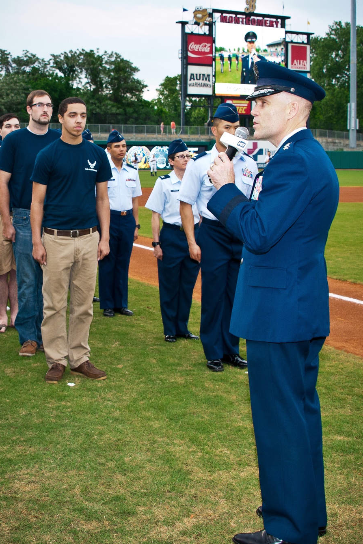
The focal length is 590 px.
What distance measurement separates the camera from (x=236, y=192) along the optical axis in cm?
280

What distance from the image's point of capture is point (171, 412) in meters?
4.52

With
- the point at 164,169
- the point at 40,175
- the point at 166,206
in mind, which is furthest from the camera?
the point at 164,169

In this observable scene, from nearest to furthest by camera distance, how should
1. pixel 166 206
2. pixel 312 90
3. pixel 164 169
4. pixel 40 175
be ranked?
pixel 312 90, pixel 40 175, pixel 166 206, pixel 164 169

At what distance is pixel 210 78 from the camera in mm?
46133

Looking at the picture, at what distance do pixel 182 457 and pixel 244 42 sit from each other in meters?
47.8

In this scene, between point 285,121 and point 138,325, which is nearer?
point 285,121

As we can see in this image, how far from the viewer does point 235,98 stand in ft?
154

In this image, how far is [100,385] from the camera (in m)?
5.09

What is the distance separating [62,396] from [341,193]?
23.2 metres

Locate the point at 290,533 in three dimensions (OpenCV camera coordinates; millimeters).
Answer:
(511, 1224, 2766)

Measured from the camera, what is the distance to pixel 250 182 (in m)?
5.38

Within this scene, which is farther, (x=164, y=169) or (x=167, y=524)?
(x=164, y=169)

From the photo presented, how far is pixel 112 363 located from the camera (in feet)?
18.6

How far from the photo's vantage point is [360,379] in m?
5.19

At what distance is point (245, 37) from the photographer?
1855 inches

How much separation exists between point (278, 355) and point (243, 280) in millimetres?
387

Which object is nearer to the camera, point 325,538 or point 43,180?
point 325,538

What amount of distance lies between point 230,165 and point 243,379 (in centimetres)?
289

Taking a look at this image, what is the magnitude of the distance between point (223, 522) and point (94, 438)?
1.26 meters

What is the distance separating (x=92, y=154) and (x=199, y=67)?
142ft

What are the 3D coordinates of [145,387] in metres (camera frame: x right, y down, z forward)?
(-0.30, 0.99, 5.03)

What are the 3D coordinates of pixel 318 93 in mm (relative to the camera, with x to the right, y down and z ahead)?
(651, -845, 2748)
